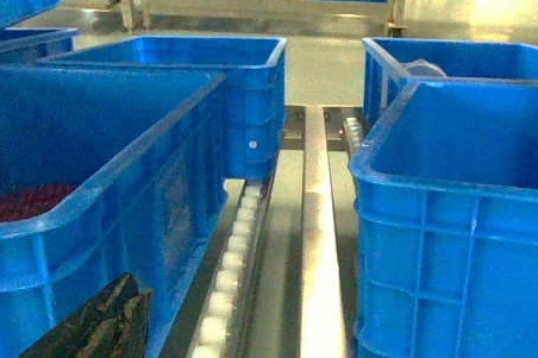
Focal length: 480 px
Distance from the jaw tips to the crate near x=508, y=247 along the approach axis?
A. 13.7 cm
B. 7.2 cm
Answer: A.
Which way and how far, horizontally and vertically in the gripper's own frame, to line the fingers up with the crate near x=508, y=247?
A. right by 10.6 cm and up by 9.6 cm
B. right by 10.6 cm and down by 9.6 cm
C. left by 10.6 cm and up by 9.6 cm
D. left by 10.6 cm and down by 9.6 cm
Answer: B.
